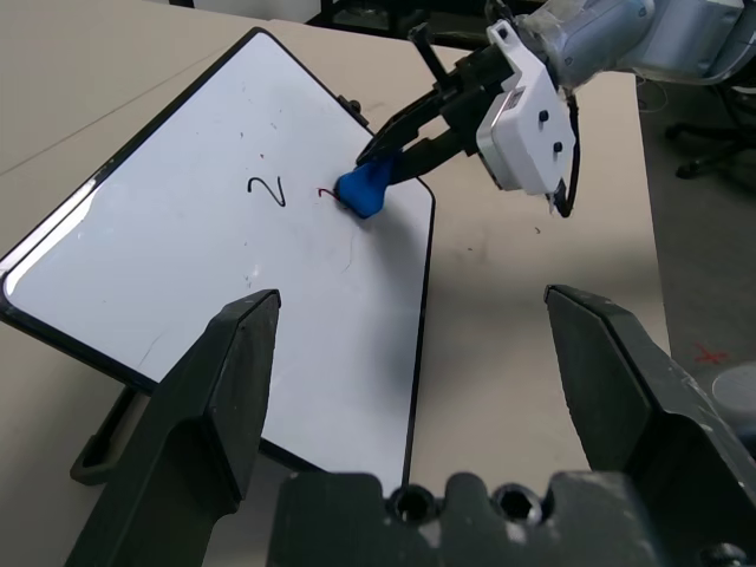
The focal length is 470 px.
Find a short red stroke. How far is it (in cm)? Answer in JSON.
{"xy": [331, 193], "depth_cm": 30.9}
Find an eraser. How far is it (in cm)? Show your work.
Position in the image: (365, 188)
Edges: (344, 174), (386, 187)
Size in the image = √((386 − 344)² + (187 − 174)²) = 44 px
Real size ≈ 3.0 cm
Distance = focal length × real size ÷ size in the image = 470 × 3.0 ÷ 44 = 32.0 cm
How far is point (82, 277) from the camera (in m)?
0.167
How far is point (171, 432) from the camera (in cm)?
7.4
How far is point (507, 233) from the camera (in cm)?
39.5
